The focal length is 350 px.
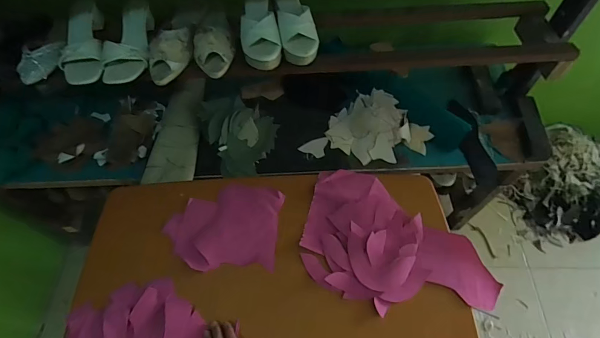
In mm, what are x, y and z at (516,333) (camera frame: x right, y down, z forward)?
(739, 564, 1253)

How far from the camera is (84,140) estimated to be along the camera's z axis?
0.989m

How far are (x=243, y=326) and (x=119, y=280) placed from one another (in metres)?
0.248

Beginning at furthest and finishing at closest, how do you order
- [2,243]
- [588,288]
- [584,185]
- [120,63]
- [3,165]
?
[584,185] > [588,288] > [2,243] > [3,165] > [120,63]

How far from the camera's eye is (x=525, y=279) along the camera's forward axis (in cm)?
134.1

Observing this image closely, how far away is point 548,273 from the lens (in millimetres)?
1321

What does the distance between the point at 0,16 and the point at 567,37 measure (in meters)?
1.306

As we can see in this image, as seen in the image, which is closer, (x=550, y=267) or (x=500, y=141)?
(x=500, y=141)

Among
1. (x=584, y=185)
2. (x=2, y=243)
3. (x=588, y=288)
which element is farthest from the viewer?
(x=584, y=185)

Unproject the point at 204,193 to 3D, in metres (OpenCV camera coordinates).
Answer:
(-0.211, 0.054, 0.770)

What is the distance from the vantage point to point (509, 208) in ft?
4.923

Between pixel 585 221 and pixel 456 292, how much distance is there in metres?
1.124

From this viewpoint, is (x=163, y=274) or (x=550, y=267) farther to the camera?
(x=550, y=267)

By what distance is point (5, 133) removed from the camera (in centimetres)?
91.3

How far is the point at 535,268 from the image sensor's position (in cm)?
134.3

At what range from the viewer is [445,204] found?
139.4 centimetres

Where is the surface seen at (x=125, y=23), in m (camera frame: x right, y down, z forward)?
(-0.387, -0.321, 0.765)

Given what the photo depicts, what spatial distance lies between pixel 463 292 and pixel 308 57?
553mm

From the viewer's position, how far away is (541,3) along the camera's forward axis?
87.9 cm

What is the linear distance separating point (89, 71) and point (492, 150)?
98.6 centimetres

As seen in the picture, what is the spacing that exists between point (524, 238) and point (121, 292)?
4.745 ft

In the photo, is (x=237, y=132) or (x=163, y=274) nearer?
(x=163, y=274)

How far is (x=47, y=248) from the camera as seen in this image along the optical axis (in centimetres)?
113.8
